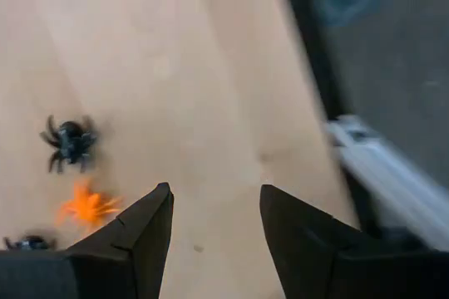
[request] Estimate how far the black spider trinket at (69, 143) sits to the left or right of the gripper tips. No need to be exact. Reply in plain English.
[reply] 8 centimetres left, more or less.
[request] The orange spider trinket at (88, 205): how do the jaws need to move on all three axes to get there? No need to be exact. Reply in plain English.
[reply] Should be 7 centimetres left, 2 centimetres down and 4 centimetres forward.
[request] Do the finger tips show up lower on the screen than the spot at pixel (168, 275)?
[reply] No.
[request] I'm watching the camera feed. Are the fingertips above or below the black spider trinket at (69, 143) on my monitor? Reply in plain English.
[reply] The fingertips appear below the black spider trinket at (69, 143) in the image.
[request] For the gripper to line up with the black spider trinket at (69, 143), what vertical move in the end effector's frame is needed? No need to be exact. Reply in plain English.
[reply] Just 1 centimetre up.
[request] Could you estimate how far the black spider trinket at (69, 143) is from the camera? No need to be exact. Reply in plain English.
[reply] The depth is 14 centimetres.
